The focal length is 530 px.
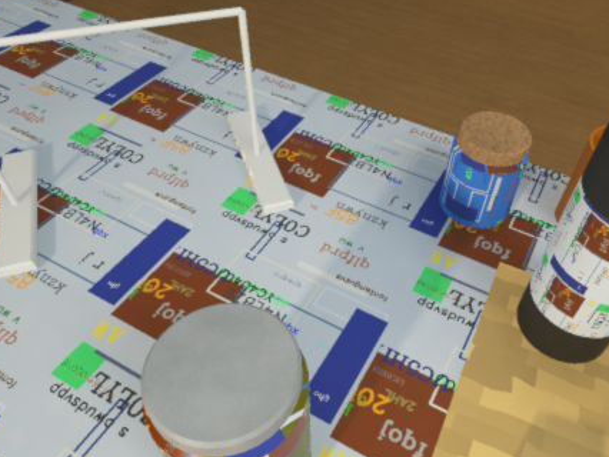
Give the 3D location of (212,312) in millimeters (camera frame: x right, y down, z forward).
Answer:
(-48, 44, 283)

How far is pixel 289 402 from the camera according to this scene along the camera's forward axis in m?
0.25

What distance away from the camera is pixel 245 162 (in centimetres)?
56.1

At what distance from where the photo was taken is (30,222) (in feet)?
1.66

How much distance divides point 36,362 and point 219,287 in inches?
5.77

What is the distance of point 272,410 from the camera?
0.807 ft

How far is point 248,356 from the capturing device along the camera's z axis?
265mm

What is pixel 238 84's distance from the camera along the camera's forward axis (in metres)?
0.68

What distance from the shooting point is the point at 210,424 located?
243 mm

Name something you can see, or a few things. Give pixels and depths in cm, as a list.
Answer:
- jar (485, 169): 44.8 cm

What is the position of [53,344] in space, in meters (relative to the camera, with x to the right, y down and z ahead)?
(-0.195, 0.091, 0.432)

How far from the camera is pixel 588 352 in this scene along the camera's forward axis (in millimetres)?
391
